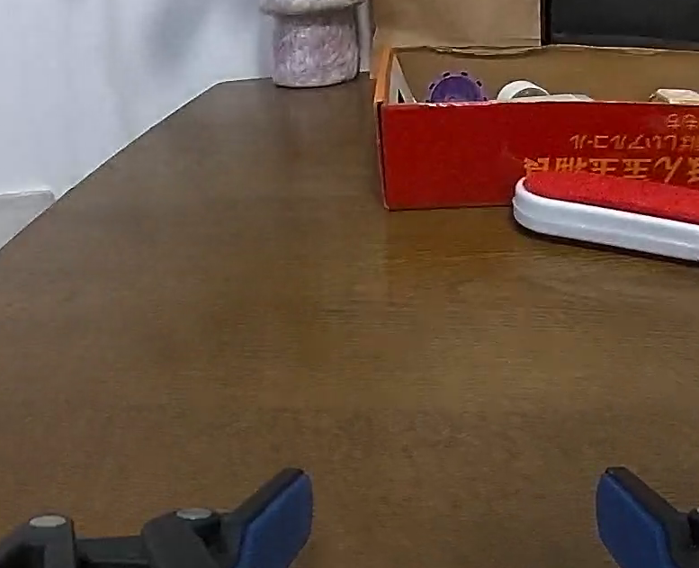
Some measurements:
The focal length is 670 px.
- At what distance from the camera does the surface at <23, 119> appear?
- 100.4 cm
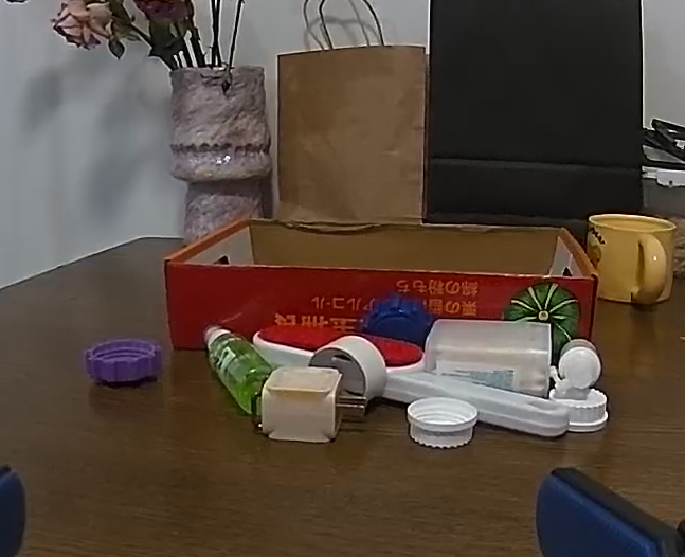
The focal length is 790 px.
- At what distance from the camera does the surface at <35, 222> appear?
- 123.4 cm
